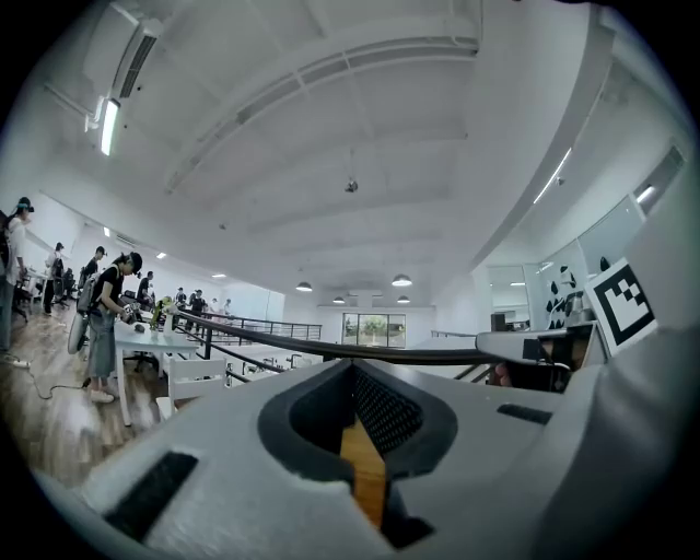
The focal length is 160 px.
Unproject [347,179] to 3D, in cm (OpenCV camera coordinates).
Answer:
(-4.5, -185.8, 282.1)

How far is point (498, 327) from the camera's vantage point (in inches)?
66.33

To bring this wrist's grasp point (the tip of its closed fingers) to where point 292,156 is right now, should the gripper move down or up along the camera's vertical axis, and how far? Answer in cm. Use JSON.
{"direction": "up", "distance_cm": 210.5}

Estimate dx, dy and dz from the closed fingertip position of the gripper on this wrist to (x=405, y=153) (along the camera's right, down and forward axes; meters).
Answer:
(0.895, -2.095, 2.123)

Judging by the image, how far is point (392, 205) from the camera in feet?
11.020

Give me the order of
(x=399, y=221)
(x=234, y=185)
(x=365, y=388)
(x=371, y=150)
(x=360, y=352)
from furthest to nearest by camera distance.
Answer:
(x=399, y=221) > (x=234, y=185) > (x=371, y=150) > (x=360, y=352) > (x=365, y=388)

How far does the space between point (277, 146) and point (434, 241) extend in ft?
14.034

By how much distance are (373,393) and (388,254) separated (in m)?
5.271

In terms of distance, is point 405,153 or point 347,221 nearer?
point 405,153

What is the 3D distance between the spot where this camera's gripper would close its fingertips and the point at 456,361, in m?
0.849

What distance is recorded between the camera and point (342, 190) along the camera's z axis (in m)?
3.061

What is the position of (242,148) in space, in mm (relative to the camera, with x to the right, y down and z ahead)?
(-1757, -2146, 1993)

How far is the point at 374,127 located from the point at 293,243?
374.5 cm

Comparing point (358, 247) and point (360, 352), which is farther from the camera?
point (358, 247)

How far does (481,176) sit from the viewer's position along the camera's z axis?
2.284 m

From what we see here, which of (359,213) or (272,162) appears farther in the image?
(359,213)

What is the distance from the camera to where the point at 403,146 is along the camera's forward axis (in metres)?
2.105

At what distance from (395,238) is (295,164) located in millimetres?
3027

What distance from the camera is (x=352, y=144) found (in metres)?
2.155

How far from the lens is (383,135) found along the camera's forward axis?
1965 mm

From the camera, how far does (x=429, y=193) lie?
2924mm

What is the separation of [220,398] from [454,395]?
0.107 metres

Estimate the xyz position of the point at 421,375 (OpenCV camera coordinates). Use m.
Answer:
(0.040, 0.053, 0.079)

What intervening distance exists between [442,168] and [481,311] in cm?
281.0

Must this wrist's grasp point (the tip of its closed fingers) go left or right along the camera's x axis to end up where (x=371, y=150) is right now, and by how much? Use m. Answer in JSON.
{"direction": "right", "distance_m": 0.337}

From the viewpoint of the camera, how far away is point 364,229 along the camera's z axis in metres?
4.132

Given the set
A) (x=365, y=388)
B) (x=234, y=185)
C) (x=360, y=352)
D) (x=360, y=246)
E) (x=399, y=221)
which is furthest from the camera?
(x=360, y=246)
